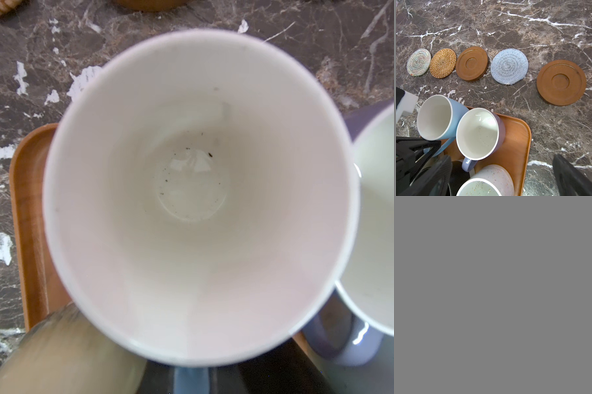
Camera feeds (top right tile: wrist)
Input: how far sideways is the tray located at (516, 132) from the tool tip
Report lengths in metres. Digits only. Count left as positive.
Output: -0.040
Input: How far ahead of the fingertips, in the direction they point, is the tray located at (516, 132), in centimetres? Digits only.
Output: 14.2
